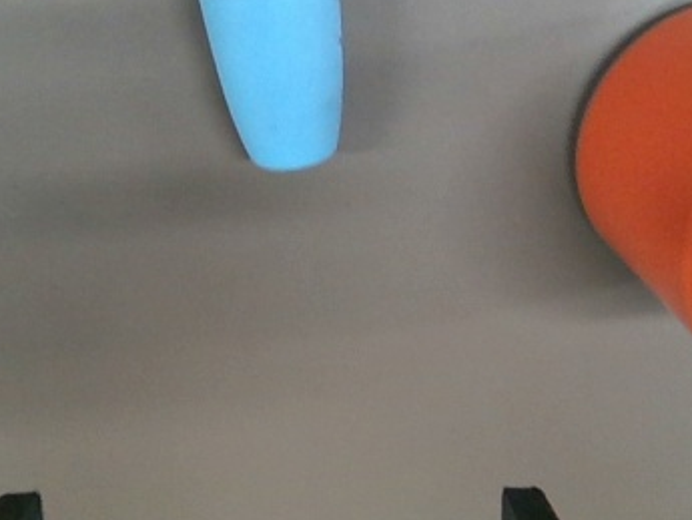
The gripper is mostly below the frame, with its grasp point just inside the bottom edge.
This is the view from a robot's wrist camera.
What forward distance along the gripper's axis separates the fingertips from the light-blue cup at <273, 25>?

259 mm

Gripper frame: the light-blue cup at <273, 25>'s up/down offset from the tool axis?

131 mm up

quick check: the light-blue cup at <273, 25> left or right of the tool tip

left

